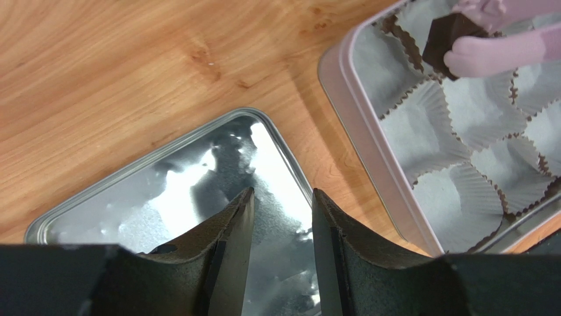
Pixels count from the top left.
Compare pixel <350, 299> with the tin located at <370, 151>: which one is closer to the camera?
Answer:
Should be pixel <350, 299>.
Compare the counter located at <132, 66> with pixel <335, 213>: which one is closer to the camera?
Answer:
Should be pixel <335, 213>.
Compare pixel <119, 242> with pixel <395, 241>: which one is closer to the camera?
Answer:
Should be pixel <119, 242>.
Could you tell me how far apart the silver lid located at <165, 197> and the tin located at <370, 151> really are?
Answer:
approx 14.9 cm
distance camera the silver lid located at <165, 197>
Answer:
Around 20.6 cm.
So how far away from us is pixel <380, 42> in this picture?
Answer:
It's about 20.6 cm away.
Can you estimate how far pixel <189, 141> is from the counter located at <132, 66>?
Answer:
I get 6.3 cm.
